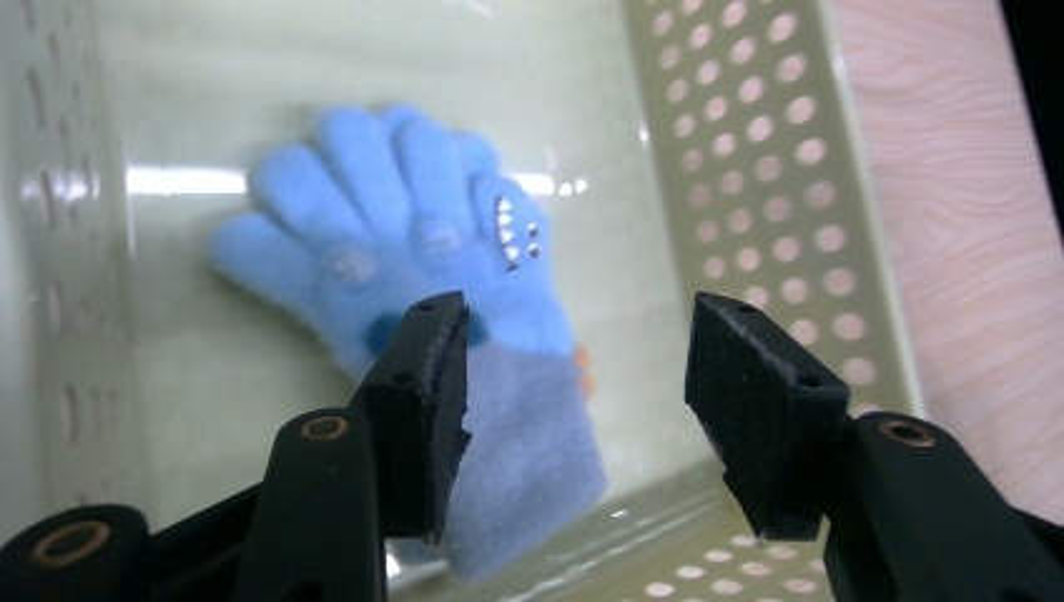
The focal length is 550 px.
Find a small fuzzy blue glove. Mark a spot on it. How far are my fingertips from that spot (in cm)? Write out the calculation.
Where the fingertips would meet: pixel (578, 337), depth ≈ 11.4 cm
Small fuzzy blue glove: pixel (392, 221), depth ≈ 15.4 cm
Ahead = object depth − fingertip depth = 15.4 − 11.4 = 4.0 cm
Right of the fingertips ≈ -4.9 cm
Down from the fingertips ≈ -3.0 cm
Straight-line distance = √(ahead² + right² + down²) = √(4.0² + (-4.9)² + (-3.0)²) = 7.0 cm
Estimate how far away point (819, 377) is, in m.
0.071
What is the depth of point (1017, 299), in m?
0.441
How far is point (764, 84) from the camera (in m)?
0.196
